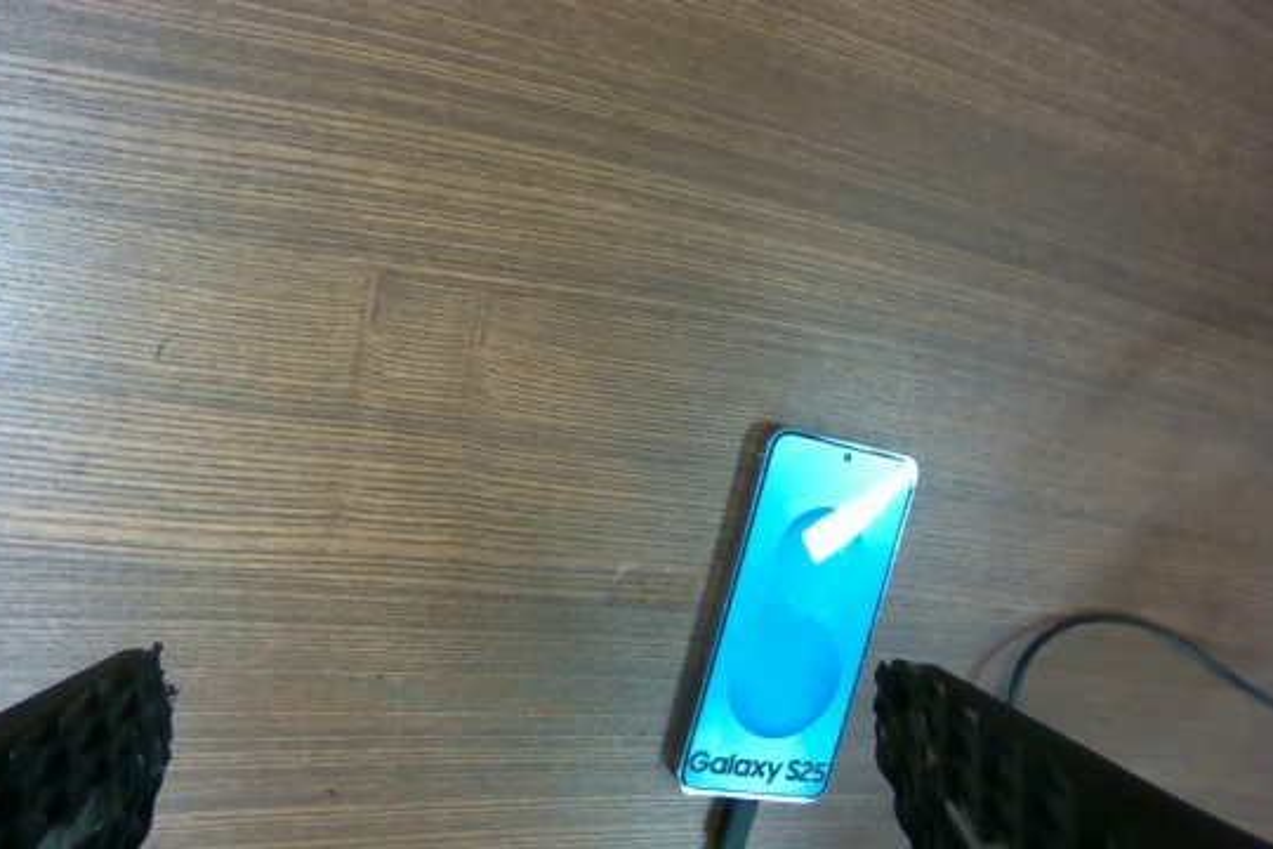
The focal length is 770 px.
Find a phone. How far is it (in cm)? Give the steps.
Location: (833, 494)
Edges: (748, 797), (846, 442)
Apparent size = √((846 - 748)² + (797 - 442)²) = 368 px
True size ≈ 14.6 cm
Depth = focal length × true size / apparent size = 770 × 14.6 / 368 = 30.5 cm
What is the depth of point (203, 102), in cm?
22.6
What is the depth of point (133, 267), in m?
0.23
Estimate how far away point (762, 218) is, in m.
0.28
